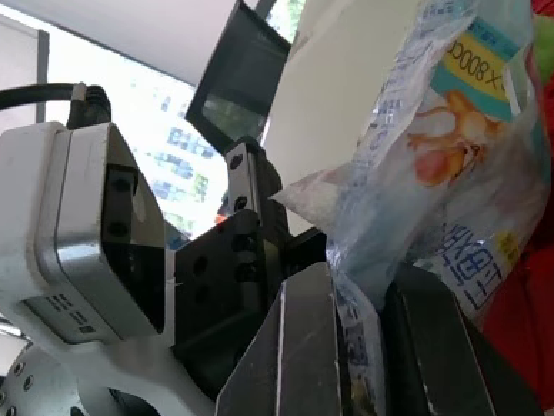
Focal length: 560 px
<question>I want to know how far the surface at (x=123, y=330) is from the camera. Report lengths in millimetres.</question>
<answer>Approx. 133 millimetres.</answer>
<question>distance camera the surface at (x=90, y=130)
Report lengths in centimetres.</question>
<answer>Approx. 13.3 centimetres.</answer>
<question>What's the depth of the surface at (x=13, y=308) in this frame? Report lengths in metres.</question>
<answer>Approx. 0.117 metres.</answer>
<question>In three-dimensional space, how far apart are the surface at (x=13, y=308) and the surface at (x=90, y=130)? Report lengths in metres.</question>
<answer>Approx. 0.044 metres.</answer>
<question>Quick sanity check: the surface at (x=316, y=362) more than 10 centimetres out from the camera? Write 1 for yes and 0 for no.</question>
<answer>0</answer>
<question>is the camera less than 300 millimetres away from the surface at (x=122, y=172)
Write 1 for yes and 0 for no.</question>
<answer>1</answer>
